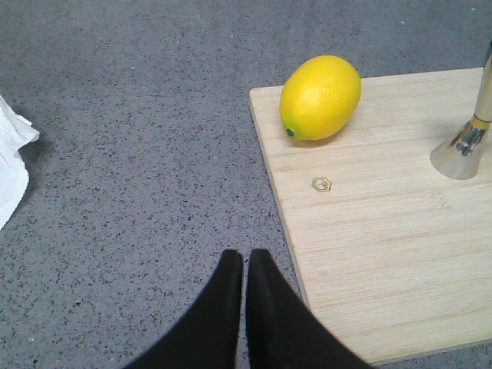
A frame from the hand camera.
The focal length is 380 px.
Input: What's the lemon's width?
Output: The span of the lemon from edge to edge is 2.7 inches.
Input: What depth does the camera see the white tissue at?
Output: From where the picture was taken, the white tissue is about 13.5 inches away.
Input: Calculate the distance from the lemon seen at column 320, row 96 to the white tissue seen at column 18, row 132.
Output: The Euclidean distance from the lemon seen at column 320, row 96 to the white tissue seen at column 18, row 132 measures 10.6 inches.
